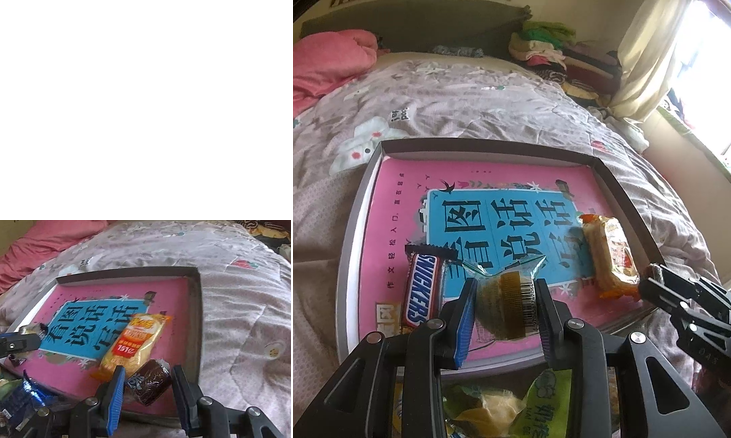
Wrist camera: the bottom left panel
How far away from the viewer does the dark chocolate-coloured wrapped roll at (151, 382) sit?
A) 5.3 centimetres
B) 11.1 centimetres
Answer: B)
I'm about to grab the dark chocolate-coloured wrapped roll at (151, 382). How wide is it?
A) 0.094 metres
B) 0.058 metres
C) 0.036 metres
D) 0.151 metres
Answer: C)
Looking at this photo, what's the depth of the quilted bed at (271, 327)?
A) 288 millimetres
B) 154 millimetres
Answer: B)
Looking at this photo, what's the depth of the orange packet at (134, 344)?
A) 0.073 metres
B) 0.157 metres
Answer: B)
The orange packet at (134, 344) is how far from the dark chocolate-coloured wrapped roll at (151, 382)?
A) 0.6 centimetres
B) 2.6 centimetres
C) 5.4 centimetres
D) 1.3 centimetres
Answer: C)
